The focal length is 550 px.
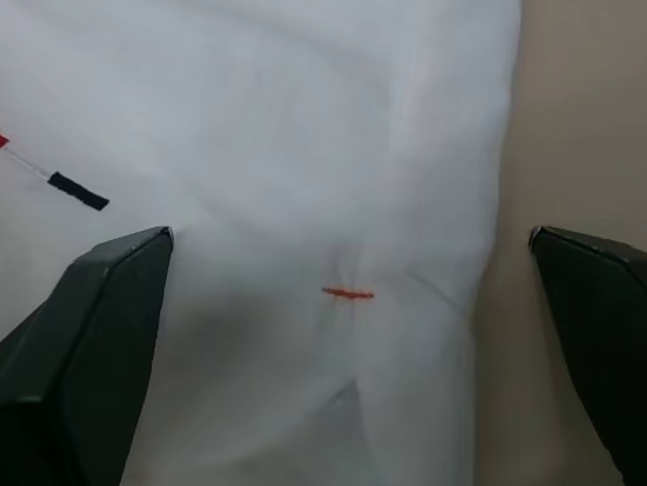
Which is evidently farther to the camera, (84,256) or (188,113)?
(188,113)

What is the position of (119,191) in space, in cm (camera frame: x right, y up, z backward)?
(-4.0, 1.0, -10.6)

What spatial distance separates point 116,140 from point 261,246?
0.04 m

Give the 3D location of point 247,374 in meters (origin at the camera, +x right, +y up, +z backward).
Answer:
(-0.014, -0.024, -0.098)

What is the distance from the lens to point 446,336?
0.10 metres

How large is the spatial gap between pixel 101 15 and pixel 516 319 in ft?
0.35

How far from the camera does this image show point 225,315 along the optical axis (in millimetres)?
99

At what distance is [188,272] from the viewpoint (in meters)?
0.10

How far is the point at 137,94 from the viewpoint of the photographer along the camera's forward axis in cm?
11.0

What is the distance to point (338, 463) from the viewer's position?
90mm

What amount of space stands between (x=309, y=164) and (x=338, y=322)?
3.0cm

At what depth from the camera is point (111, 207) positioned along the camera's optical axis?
0.344 feet

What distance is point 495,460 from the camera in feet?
0.31

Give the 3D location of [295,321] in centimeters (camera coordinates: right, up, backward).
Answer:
(-0.5, -1.4, -9.9)

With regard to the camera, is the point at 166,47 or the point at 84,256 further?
the point at 166,47

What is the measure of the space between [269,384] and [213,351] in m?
0.01

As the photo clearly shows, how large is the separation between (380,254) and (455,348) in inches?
0.82

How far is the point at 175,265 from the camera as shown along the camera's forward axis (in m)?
0.10

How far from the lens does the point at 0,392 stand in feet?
0.19

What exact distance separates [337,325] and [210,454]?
0.03 meters
